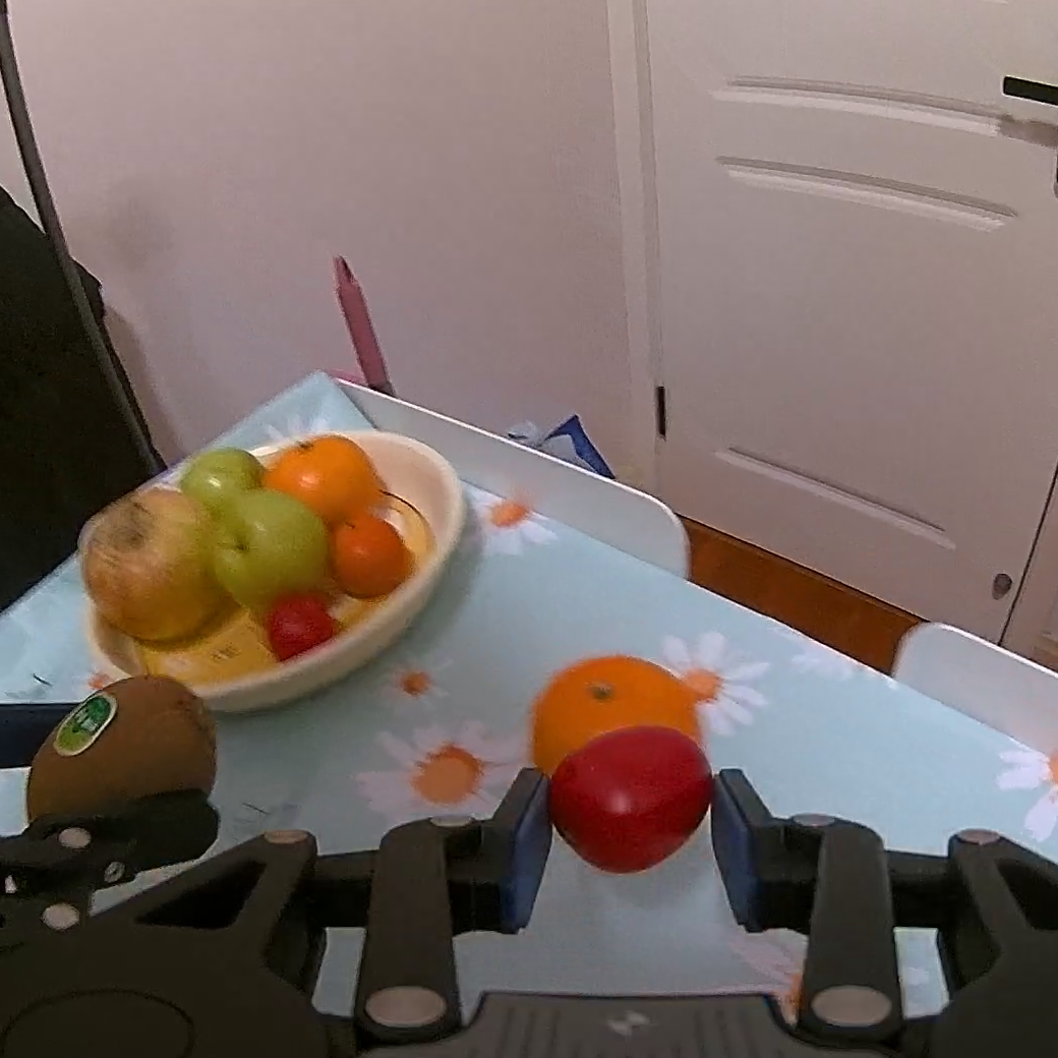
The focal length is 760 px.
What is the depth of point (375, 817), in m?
0.262
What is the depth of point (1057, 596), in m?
1.147
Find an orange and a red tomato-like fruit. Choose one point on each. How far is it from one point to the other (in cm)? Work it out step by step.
Orange: pixel (601, 695), depth ≈ 24.4 cm
Red tomato-like fruit: pixel (629, 797), depth ≈ 13.2 cm
Gap across the image ≈ 0.9 cm
Depth gap = 24.4 - 13.2 = 11.2 cm
Straight-line distance = √(gap across the image² + depth gap²) = √(0.9² + 11.2²) = 11.2 cm
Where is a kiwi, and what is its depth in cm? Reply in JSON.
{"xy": [143, 737], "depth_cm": 15.9}
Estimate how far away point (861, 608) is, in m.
1.426
